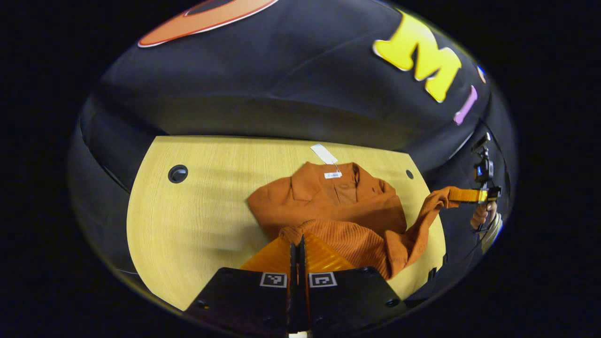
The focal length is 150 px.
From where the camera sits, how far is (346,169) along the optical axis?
355 millimetres

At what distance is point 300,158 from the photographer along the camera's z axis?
35.3 centimetres

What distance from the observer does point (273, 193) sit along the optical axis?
10.66 inches

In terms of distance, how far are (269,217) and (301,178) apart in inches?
4.30

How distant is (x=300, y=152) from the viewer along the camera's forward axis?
0.36 metres

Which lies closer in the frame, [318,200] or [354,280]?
[354,280]

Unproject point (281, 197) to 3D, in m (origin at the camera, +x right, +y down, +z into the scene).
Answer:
(-0.033, 0.055, 0.270)

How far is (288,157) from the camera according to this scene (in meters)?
0.34

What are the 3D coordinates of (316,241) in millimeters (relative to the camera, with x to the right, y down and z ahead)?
(14, 66, 111)

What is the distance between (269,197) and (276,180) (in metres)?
0.04

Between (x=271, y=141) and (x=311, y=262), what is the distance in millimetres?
325

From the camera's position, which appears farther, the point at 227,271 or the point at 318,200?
the point at 318,200

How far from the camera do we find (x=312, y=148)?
38.1 centimetres

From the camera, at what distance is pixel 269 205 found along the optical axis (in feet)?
0.84

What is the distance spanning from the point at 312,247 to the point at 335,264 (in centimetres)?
2.9

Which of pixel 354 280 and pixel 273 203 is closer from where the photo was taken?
pixel 354 280

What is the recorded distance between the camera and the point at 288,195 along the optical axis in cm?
27.5

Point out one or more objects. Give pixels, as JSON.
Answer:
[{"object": "rust-orange sweater", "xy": [328, 206]}, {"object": "small neck label", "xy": [332, 175]}, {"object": "pale wooden table", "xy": [188, 225]}]
